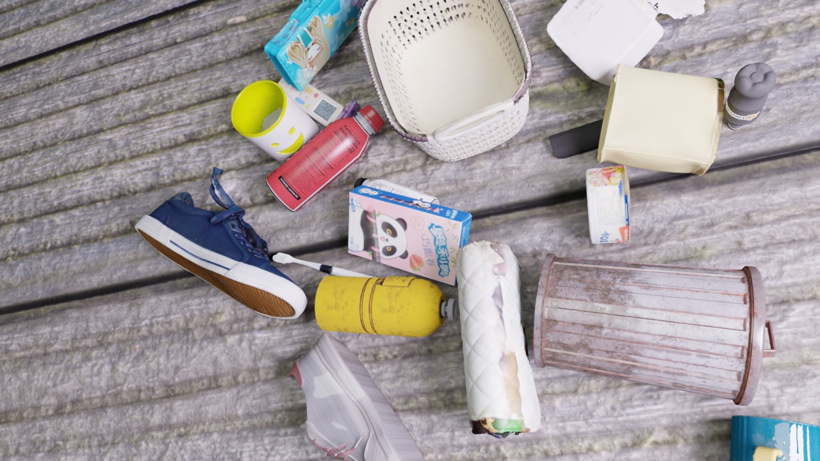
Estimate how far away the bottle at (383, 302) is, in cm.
70.8
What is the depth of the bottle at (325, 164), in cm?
80.2
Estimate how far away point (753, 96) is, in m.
0.608
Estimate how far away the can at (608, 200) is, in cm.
65.3
